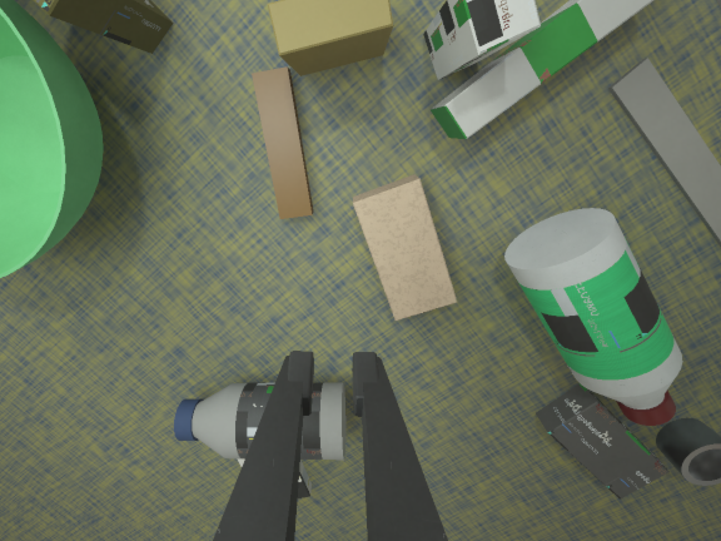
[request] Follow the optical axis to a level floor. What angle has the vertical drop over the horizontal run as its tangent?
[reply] Around 69°.
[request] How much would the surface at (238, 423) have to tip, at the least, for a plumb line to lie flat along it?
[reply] Around 54°.
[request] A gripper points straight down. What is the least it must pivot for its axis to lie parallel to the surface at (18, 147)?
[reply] Around 90°.
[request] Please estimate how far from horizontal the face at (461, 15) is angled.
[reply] Around 89°.
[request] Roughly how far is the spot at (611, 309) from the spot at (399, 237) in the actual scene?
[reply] Around 4.7 inches.
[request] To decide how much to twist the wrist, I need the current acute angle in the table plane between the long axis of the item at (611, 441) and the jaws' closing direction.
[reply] Around 43°.
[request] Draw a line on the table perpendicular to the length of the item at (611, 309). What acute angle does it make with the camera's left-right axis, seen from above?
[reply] Around 32°.
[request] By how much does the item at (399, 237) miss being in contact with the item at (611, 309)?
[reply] Around 1.4 inches.
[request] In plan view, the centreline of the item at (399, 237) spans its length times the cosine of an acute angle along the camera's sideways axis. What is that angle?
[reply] Around 71°.
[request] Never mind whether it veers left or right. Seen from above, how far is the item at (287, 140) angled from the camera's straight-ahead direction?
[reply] Around 6°.
